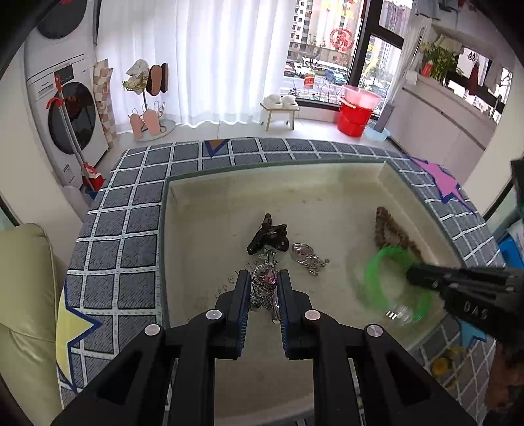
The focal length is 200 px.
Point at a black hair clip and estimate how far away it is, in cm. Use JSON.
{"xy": [269, 232], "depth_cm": 16.5}
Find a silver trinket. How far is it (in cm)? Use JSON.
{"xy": [306, 256], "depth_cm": 16.7}
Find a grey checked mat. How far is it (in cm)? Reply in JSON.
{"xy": [124, 229], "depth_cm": 17.5}
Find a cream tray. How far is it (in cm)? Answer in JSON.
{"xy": [278, 183], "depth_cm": 21.8}
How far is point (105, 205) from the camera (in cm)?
18.9
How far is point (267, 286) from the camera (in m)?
0.12
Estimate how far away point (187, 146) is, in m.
0.27
